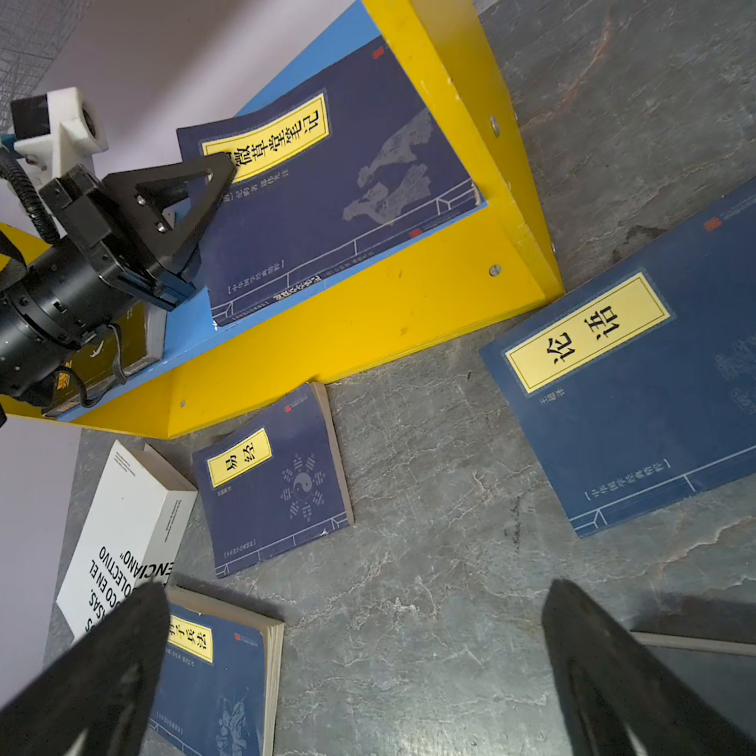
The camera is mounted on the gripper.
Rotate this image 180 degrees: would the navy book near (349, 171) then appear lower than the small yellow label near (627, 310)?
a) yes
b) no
a) yes
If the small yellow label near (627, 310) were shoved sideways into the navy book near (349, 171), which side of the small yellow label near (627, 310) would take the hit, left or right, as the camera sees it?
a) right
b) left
b) left
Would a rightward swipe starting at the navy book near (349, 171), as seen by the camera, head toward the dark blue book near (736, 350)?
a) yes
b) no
a) yes
